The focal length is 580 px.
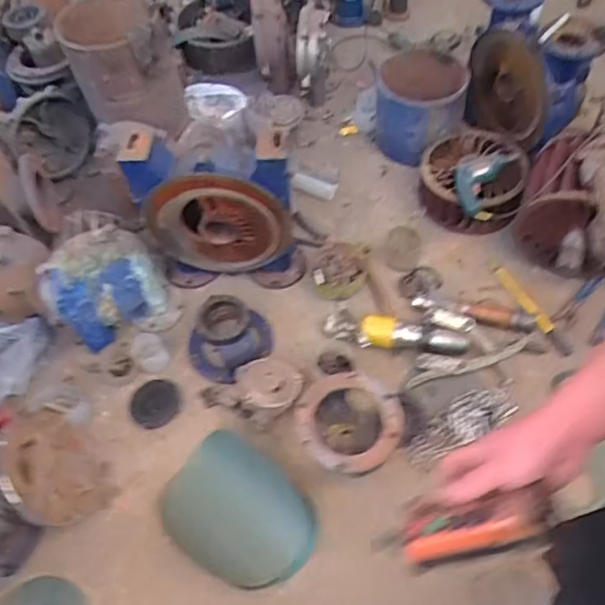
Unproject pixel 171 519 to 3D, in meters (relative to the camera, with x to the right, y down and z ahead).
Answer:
(-0.298, 0.495, 1.325)

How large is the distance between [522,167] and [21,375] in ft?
5.363

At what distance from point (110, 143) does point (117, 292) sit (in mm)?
457

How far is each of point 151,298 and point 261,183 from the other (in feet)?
1.628

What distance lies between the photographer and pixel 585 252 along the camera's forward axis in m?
1.543

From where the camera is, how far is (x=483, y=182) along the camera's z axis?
69.16 inches

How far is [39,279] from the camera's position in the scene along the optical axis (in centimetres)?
145.1

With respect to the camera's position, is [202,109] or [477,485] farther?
[202,109]

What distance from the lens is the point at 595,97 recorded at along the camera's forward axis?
2084 millimetres

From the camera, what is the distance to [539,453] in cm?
55.6

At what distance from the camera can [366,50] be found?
2.409 meters

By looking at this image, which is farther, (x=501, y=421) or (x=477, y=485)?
(x=501, y=421)

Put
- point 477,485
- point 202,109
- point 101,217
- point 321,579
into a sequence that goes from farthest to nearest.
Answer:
point 202,109
point 101,217
point 321,579
point 477,485

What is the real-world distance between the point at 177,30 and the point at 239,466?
1825 mm

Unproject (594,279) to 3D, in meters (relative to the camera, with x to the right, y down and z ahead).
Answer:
(0.862, -0.069, 1.685)

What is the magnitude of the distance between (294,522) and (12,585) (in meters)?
0.689

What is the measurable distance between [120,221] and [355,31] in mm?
1480

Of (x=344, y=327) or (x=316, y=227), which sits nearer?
(x=344, y=327)

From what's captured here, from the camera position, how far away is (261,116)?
6.328 ft

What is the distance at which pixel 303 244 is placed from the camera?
74.05 inches

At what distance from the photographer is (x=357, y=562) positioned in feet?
4.331

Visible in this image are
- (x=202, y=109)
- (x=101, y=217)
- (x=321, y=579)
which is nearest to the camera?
(x=321, y=579)

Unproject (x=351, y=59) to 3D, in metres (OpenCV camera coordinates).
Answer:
(0.201, -1.002, 2.364)
